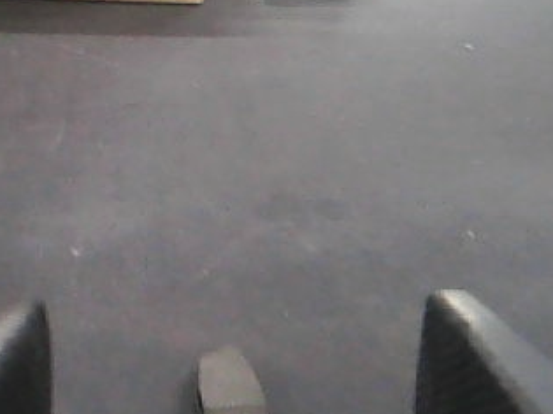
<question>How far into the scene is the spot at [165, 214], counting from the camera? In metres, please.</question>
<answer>Approximately 0.618 m.</answer>
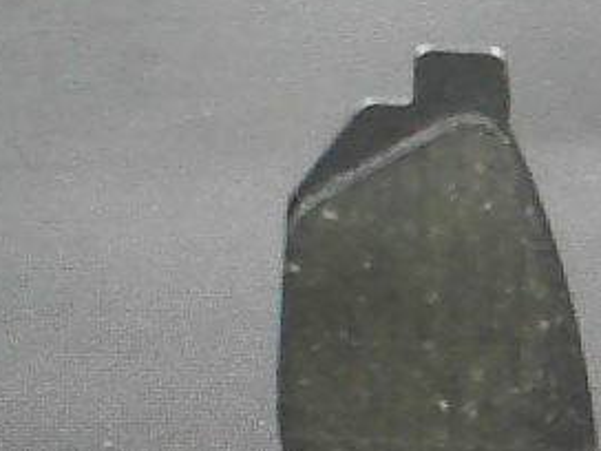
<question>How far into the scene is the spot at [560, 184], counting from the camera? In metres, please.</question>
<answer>Approximately 0.596 m.</answer>
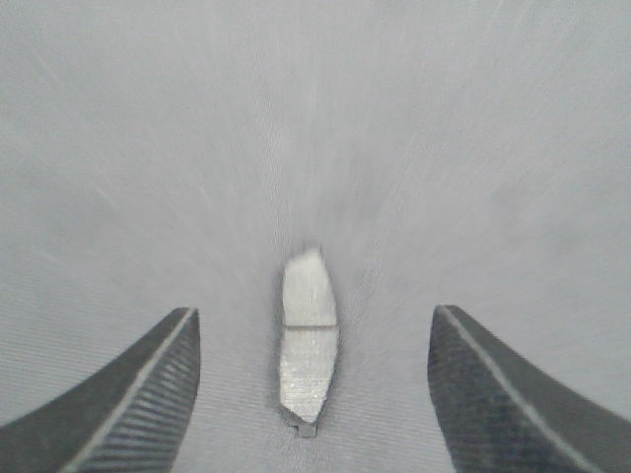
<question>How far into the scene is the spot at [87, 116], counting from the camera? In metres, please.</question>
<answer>Approximately 0.369 m.</answer>
